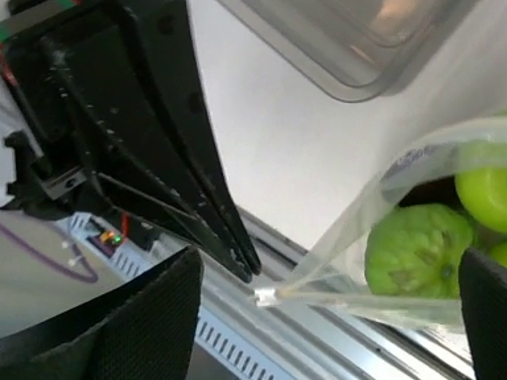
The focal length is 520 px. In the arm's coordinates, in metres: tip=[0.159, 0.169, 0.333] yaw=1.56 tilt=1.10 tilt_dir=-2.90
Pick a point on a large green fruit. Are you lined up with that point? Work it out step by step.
Large green fruit: pixel (419, 243)
Going straight down, the gripper lands at: (500, 298)
Gap right in the image ≈ -0.029 m
Gap up in the image ≈ 0.035 m
Image right, in the arm's axes = (cos(yaw), sin(yaw)) = (cos(1.56), sin(1.56)) = (0.011, 1.000)
Image up, in the arm's axes = (-sin(yaw), cos(yaw)) = (-1.000, 0.011)
Move = gap right × image right + gap up × image up = -0.029 × (0.011, 1.000) + 0.035 × (-1.000, 0.011) = (-0.035, -0.029) m
Target = tip + move = (0.159, 0.169) + (-0.035, -0.029) = (0.124, 0.140) m
Length of the move = √((-0.035)² + (-0.029)²) = 0.045 m
Lined up (within 0.02 m)? 0.045 ≥ 0.02, so no
